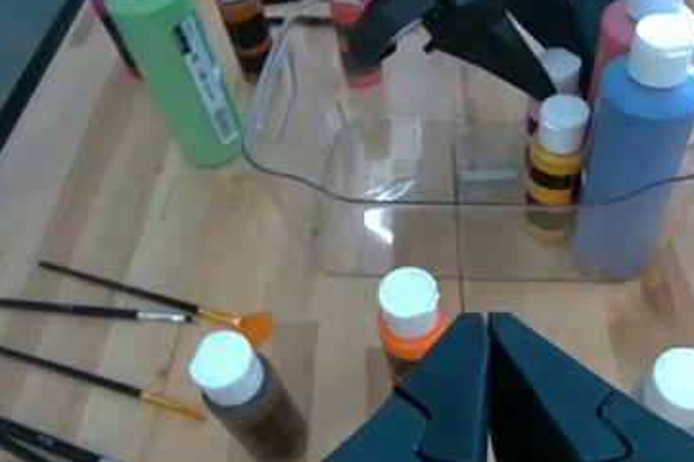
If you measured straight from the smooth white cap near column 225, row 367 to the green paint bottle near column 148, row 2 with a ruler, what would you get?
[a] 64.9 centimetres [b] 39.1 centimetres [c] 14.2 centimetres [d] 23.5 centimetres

d

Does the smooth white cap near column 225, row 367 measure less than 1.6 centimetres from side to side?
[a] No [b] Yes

a

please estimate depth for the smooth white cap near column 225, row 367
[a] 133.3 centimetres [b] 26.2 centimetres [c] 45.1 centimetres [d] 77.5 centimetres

b

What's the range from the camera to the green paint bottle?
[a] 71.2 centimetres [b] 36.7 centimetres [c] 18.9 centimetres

b

